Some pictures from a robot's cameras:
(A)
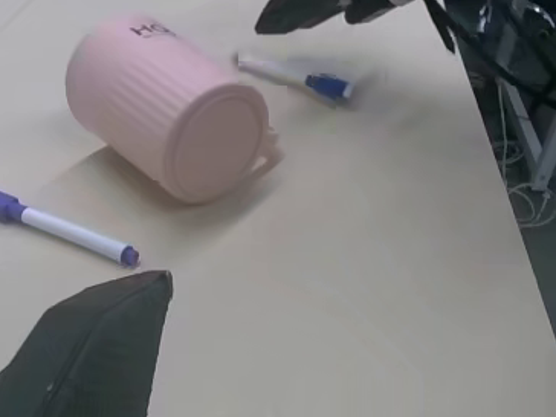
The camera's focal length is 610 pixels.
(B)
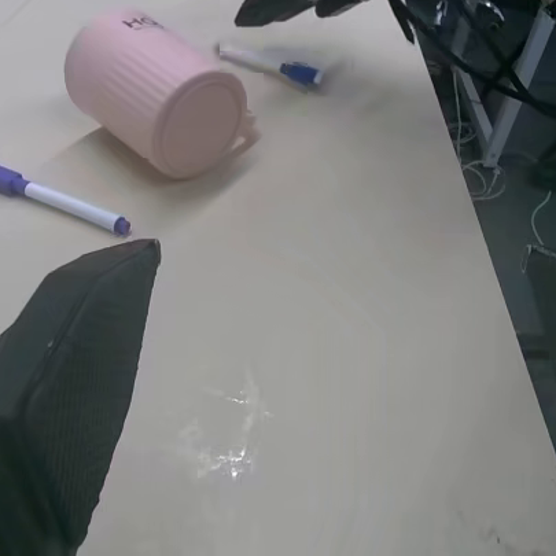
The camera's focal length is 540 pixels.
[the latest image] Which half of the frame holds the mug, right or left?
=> Left.
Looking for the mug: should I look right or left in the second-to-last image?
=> Left.
